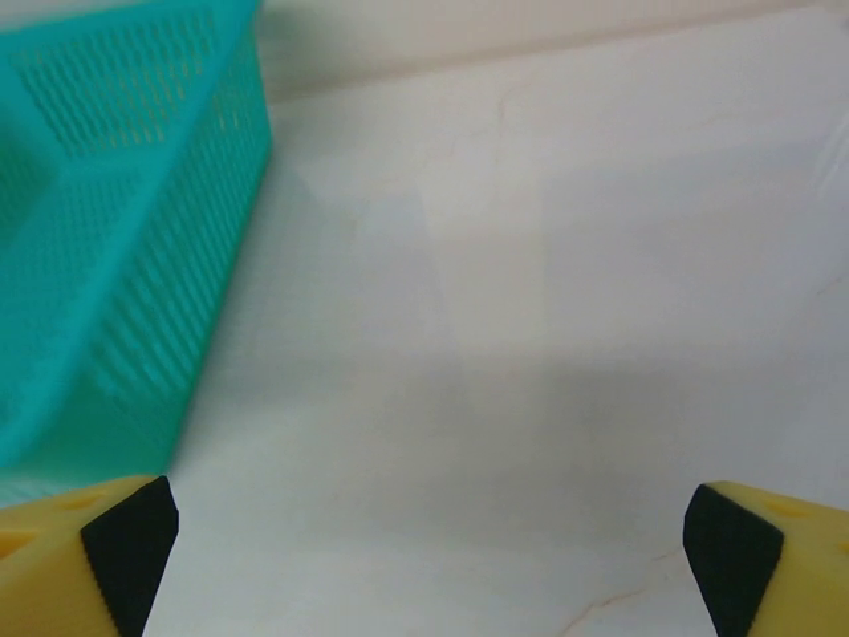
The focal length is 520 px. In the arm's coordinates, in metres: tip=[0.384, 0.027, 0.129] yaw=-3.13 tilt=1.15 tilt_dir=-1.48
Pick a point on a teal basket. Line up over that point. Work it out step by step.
Teal basket: pixel (137, 133)
Spot straight below the gripper: (484, 617)
Gap right in the picture ≈ -0.249 m
Gap up in the picture ≈ 0.336 m
Picture right, in the arm's axes = (cos(yaw), sin(yaw)) = (cos(-3.13), sin(-3.13)) = (-1.000, -0.012)
Picture up, in the arm's axes = (-sin(yaw), cos(yaw)) = (0.012, -1.000)
Move = gap right × picture right + gap up × picture up = -0.249 × (-1.000, -0.012) + 0.336 × (0.012, -1.000) = (0.253, -0.333) m
Target = tip + move = (0.384, 0.027) + (0.253, -0.333) = (0.637, -0.306) m
Length of the move = √(0.253² + (-0.333)²) = 0.418 m
Lined up before moving (within 0.02 m)? 0.418 ≥ 0.02, so no
